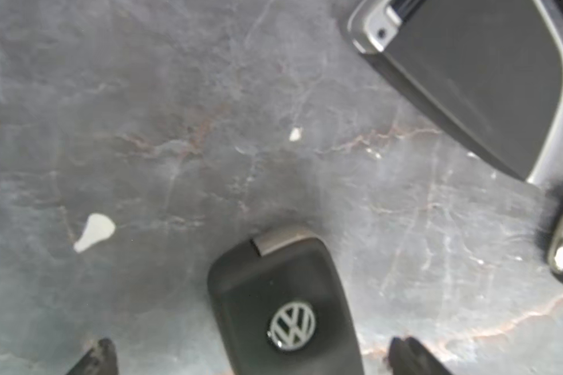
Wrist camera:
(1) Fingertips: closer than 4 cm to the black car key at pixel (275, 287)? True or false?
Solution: True.
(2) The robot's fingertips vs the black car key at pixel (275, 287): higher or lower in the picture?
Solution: Lower.
